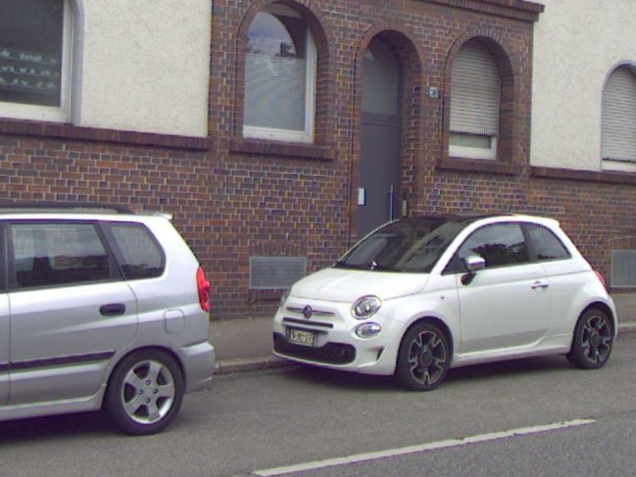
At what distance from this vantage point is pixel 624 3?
16.7m

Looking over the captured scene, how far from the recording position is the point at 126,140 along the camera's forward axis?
35.8 feet

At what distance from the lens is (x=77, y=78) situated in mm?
10610

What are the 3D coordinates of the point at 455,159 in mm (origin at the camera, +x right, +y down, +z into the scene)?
(1911, -1102, 14172)

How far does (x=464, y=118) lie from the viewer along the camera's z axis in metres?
14.7

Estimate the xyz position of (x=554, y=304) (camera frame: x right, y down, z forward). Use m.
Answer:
(2.21, 0.59, 9.68)

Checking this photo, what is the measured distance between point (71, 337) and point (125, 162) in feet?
16.3

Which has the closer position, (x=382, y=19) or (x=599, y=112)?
(x=382, y=19)

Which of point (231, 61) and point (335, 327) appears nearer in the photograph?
point (335, 327)

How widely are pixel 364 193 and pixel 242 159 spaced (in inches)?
92.9

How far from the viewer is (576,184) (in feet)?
52.4

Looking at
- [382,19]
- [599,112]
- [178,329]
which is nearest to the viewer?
[178,329]

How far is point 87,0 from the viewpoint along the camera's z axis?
10633 millimetres

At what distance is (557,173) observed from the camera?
15.8 metres

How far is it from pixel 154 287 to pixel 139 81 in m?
5.03

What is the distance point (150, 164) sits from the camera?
1116cm

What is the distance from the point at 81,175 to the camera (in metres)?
10.6

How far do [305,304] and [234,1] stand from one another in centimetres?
477

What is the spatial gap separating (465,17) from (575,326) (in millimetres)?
5921

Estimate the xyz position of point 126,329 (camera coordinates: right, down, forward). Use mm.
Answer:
(-1300, 597, 6464)

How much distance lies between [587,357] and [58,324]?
18.9ft

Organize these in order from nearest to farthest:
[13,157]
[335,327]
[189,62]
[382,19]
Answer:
[335,327], [13,157], [189,62], [382,19]

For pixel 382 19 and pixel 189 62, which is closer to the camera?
pixel 189 62
